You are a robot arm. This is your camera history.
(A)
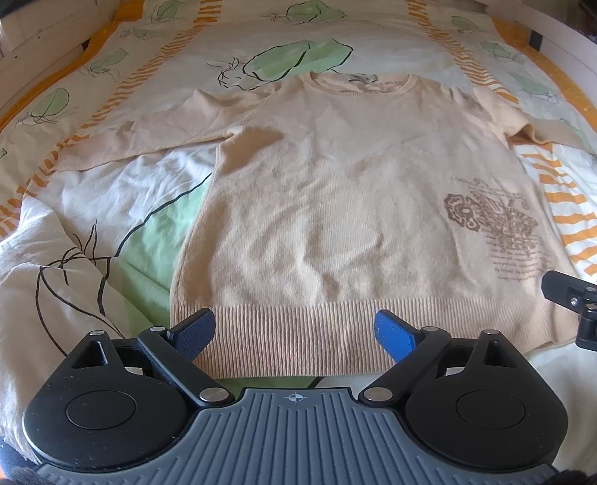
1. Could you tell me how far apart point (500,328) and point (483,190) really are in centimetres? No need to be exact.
Point (500,328) and point (483,190) are 15 cm apart.
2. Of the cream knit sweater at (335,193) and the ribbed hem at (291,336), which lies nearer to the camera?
Checking the cream knit sweater at (335,193) against the ribbed hem at (291,336), the one with less depth is the ribbed hem.
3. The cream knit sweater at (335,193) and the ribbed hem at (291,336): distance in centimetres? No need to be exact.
distance from the cream knit sweater at (335,193) to the ribbed hem at (291,336) is roughly 13 cm
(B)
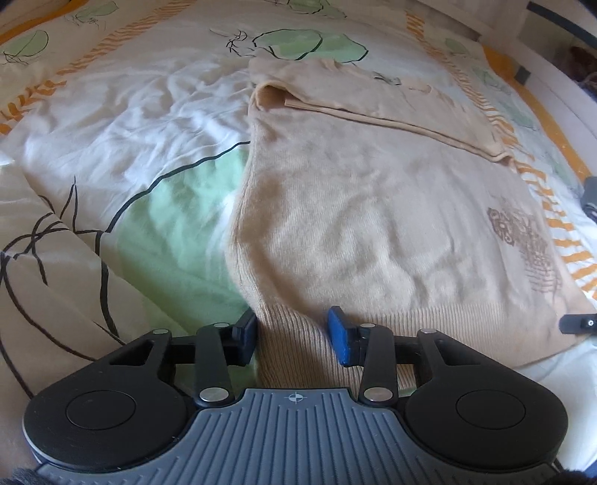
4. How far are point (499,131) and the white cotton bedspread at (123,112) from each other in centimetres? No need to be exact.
Between point (499,131) and the white cotton bedspread at (123,112), the distance is 60 cm.
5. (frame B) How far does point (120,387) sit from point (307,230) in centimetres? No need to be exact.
The straight-line distance between point (307,230) and point (120,387) is 14 cm.
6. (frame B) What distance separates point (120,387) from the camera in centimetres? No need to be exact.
The range from the camera to point (120,387) is 6 cm.
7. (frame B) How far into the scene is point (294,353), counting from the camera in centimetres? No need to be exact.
In camera coordinates, point (294,353) has a depth of 12 cm.
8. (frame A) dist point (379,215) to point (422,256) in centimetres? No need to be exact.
The real-world distance between point (379,215) and point (422,256) is approximately 5 cm.
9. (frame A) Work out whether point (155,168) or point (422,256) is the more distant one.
Of point (155,168) and point (422,256), the one sitting further away is point (155,168).
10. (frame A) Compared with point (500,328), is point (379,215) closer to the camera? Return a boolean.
false
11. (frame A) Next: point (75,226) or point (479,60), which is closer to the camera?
Out of point (75,226) and point (479,60), closest to the camera is point (75,226).
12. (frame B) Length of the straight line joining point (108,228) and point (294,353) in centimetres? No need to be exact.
The distance of point (108,228) from point (294,353) is about 14 cm.
